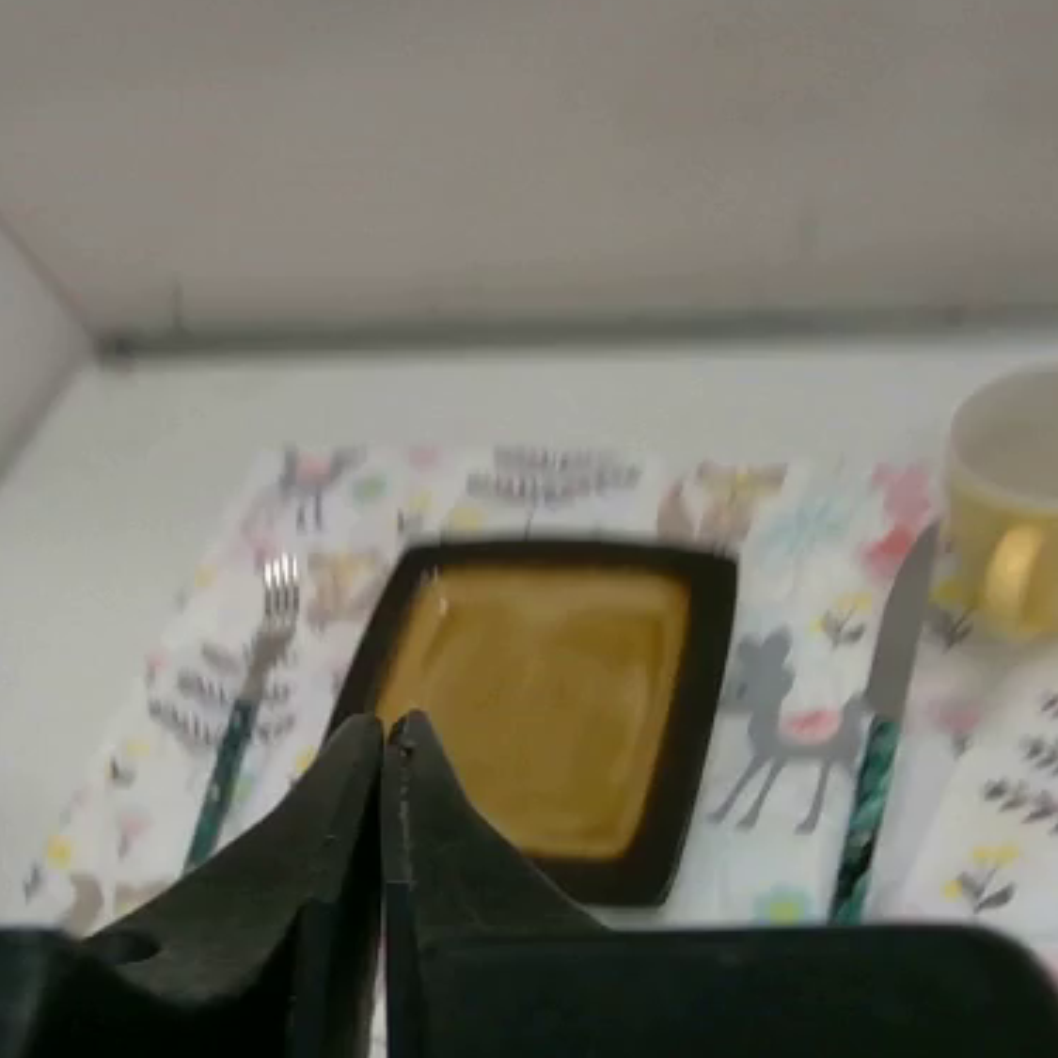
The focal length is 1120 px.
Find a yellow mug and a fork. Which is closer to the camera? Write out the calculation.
Yellow mug: at (1056, 447), depth: about 45.1 cm
Fork: at (272, 636), depth: about 67.3 cm
Comparison: 45.1 < 67.3
Closer: yellow mug
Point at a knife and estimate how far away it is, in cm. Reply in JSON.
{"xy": [907, 607], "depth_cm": 52.1}
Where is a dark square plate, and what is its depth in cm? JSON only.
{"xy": [630, 876], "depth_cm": 48.1}
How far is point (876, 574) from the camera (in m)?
0.54
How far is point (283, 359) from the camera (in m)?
0.85
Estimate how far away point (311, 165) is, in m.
0.73
